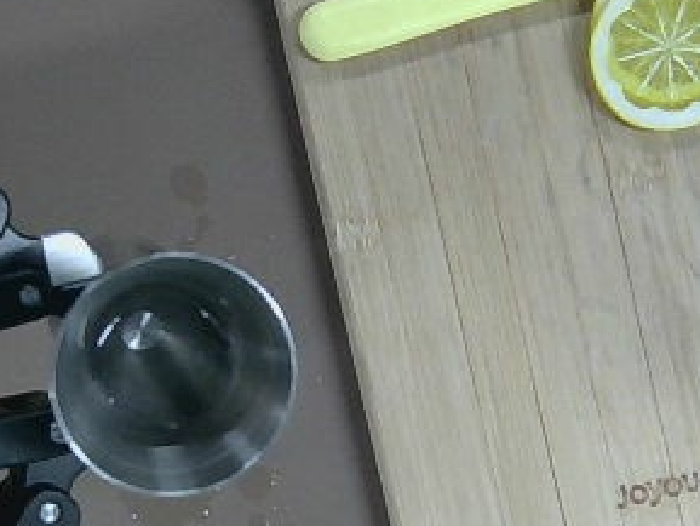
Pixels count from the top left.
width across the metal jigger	4.6 centimeters.
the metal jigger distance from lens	23.6 centimeters.
